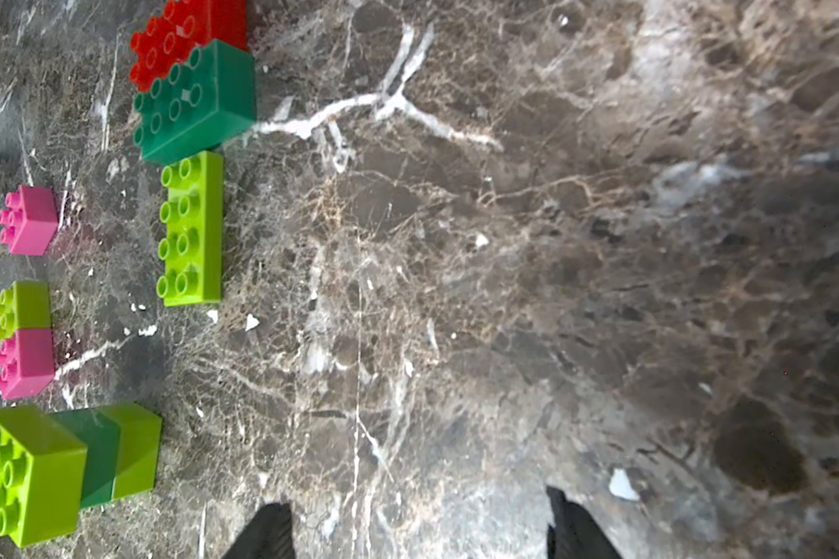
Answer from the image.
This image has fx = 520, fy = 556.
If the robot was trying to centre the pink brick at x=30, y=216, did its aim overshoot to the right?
yes
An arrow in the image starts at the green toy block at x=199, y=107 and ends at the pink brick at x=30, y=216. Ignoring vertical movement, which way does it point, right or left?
left
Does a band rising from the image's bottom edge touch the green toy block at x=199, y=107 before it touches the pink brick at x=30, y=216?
no
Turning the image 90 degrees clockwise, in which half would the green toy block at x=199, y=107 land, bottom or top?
top
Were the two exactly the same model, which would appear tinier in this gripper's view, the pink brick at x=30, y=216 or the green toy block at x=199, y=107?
the pink brick
